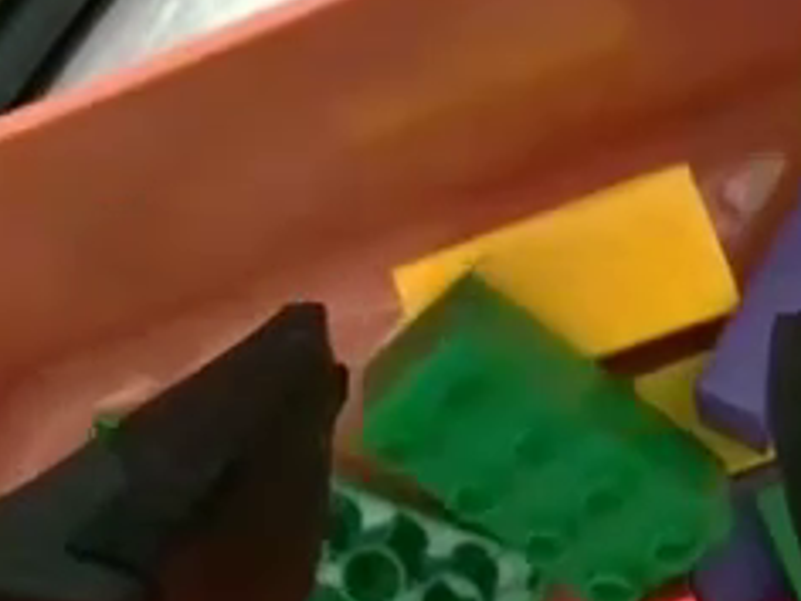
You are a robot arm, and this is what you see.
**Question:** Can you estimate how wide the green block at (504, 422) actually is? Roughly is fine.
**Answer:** 3 centimeters

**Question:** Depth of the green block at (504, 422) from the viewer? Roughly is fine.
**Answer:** 18 centimeters

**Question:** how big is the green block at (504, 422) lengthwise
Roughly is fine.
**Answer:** 6 centimeters

